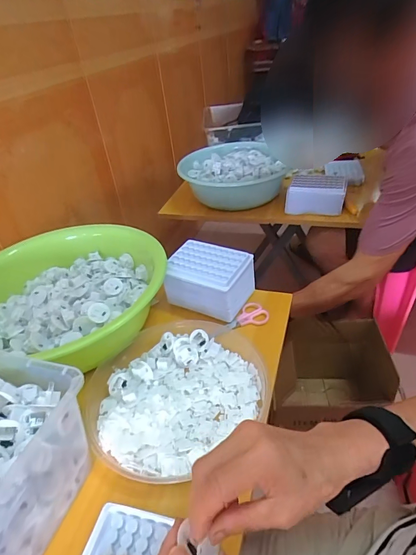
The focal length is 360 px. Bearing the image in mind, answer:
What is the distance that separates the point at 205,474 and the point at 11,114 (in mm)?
694

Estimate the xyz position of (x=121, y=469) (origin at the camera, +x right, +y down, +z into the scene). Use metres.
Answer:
(-0.093, 0.207, 0.385)

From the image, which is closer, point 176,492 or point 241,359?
point 176,492

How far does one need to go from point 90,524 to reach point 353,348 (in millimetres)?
785

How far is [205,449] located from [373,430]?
190 mm

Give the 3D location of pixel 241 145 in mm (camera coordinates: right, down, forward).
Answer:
(96, -375, 1014)

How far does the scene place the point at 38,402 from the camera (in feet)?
1.174

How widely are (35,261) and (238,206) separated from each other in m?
0.484

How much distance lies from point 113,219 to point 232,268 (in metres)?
0.839

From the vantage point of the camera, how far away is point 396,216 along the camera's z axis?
0.686m

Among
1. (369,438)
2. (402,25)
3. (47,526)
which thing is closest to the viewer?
(369,438)

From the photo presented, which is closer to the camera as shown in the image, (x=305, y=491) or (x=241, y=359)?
(x=305, y=491)

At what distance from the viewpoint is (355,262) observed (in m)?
0.743

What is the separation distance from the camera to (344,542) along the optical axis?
389 millimetres

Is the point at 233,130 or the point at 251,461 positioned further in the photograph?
the point at 233,130

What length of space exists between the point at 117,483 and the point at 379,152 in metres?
0.952

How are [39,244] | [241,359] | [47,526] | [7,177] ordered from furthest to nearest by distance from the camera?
[7,177] → [39,244] → [241,359] → [47,526]

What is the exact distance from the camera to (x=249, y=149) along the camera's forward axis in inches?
38.61

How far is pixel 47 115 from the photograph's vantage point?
29.40 inches

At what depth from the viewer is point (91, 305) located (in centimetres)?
55.4

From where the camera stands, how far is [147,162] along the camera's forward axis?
4.021ft

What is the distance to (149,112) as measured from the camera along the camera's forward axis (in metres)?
1.081

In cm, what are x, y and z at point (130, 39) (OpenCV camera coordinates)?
(-16.4, -50.7, 75.9)
